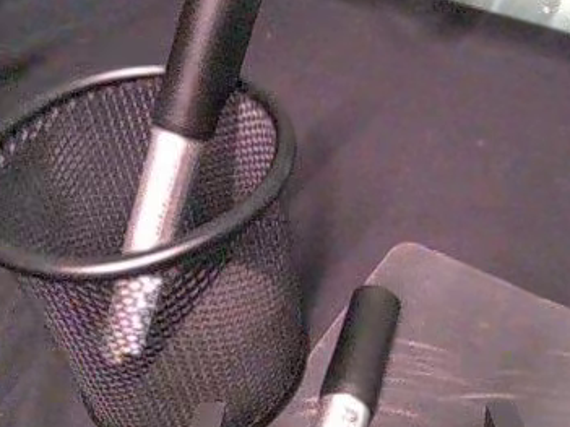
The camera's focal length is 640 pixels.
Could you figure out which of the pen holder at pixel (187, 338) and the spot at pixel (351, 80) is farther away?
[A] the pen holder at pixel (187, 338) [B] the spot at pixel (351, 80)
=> [B]
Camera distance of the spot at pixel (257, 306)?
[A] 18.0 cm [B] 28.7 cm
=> [A]
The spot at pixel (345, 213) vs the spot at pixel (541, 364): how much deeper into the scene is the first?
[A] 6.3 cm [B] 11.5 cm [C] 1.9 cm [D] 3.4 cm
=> [A]
